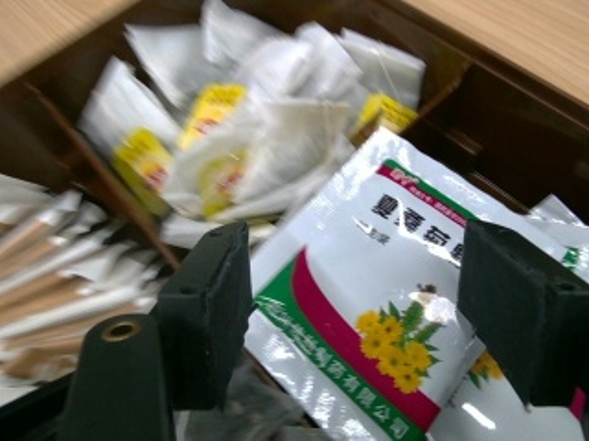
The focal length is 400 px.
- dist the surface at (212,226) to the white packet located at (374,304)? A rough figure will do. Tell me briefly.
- 62 mm
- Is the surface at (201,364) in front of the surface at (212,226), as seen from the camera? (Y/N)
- Y
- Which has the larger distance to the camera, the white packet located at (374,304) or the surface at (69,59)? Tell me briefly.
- It would be the surface at (69,59).
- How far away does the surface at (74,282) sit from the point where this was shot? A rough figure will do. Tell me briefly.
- The depth is 142 mm.
